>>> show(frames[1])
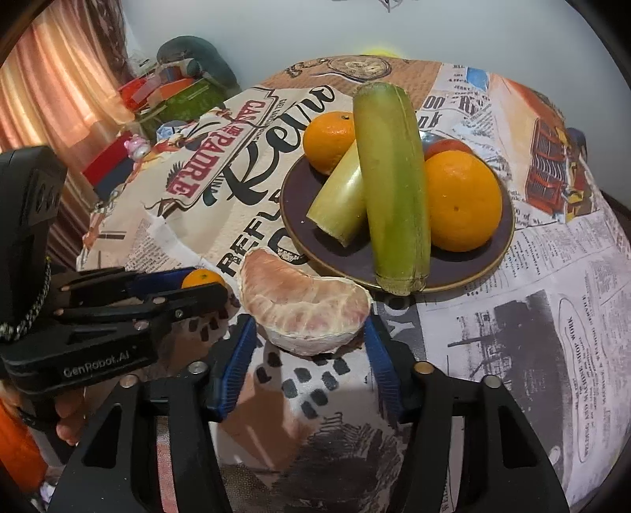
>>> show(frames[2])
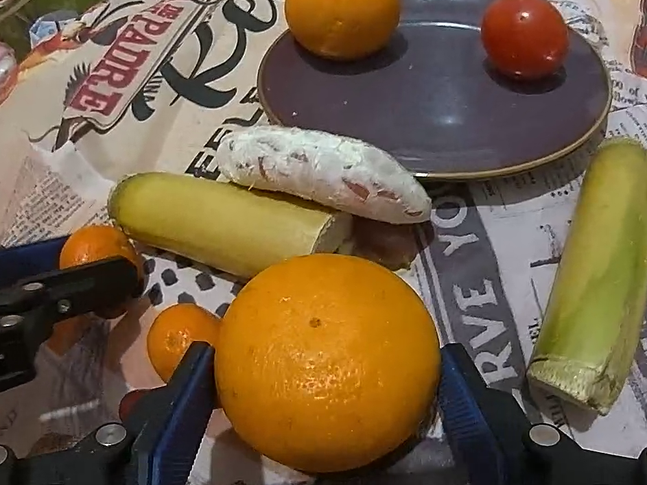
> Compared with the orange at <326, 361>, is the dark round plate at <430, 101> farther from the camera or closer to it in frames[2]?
farther
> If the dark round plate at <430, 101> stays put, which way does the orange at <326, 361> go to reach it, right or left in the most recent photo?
right
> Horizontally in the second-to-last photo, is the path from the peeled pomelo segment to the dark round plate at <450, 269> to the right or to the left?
right
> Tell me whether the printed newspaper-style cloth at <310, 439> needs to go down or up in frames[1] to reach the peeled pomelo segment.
up
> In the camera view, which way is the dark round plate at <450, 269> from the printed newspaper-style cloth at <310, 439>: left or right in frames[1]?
right
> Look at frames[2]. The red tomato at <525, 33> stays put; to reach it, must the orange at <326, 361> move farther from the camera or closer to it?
farther
